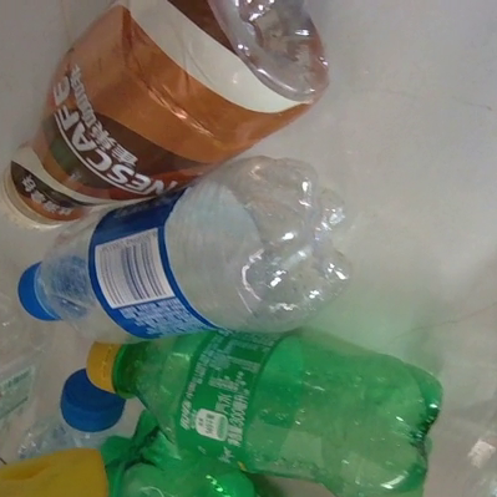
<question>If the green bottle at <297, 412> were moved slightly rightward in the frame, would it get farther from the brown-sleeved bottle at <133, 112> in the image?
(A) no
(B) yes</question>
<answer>B</answer>
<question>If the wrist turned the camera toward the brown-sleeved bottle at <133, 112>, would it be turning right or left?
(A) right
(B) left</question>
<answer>B</answer>
